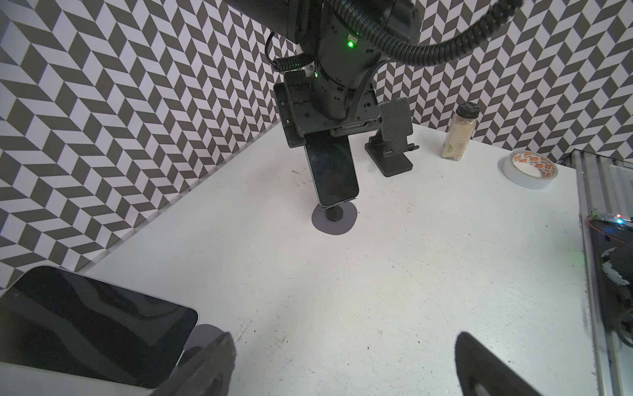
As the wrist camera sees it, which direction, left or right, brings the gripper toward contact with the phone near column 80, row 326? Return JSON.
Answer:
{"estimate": "left"}
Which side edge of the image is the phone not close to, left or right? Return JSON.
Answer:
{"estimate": "right"}
